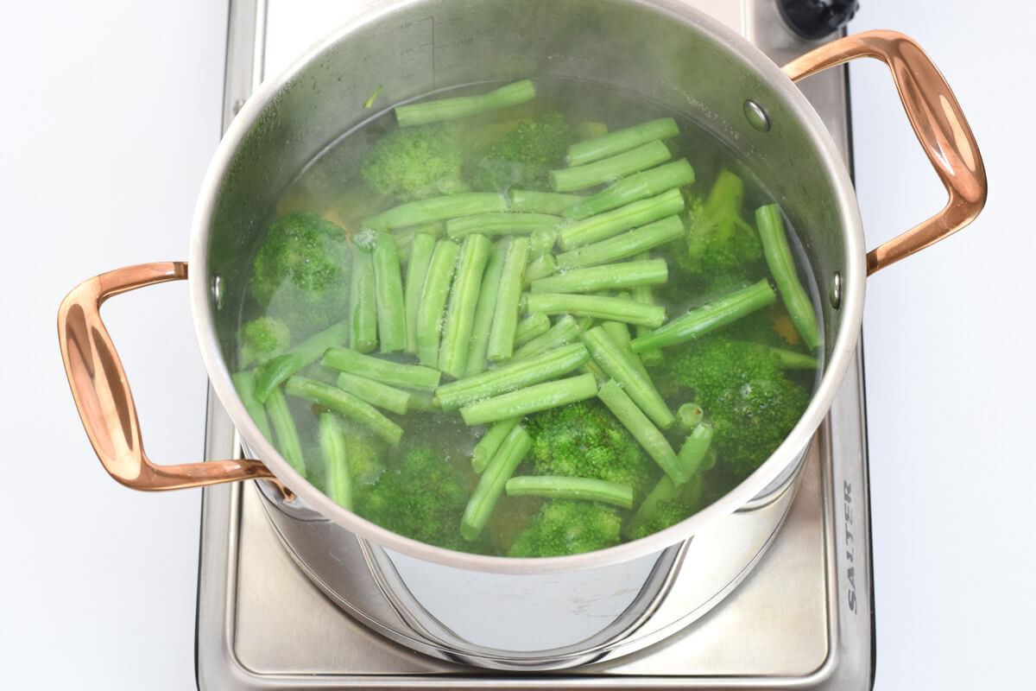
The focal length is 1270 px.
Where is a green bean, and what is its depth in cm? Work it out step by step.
Pixel: (512, 376)
Opposite edges: (439, 399), (587, 352)
Span in pixels = √((587 - 439)² + (399 - 352)²) = 155 px
Real span ≈ 5.7 cm
Distance from the camera = focal length · real span / span in pixels = 1270 · 5.7 / 155 = 46.7 cm
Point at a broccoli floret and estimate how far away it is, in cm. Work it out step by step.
Pixel: (740, 396)
Opposite edges: (698, 340), (776, 447)
Span in pixels = √((776 - 698)² + (447 - 340)²) = 132 px
Real span ≈ 4.8 cm
Distance from the camera = focal length · real span / span in pixels = 1270 · 4.8 / 132 = 46.2 cm
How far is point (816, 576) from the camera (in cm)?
47.6
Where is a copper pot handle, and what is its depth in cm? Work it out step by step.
Pixel: (926, 126)
Opposite edges: (870, 31), (959, 228)
Span in pixels = √((959 - 870)² + (228 - 31)²) = 216 px
Real span ≈ 7.0 cm
Distance from the camera = focal length · real span / span in pixels = 1270 · 7.0 / 216 = 41.2 cm
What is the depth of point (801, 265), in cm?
47.9
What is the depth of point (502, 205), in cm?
48.5
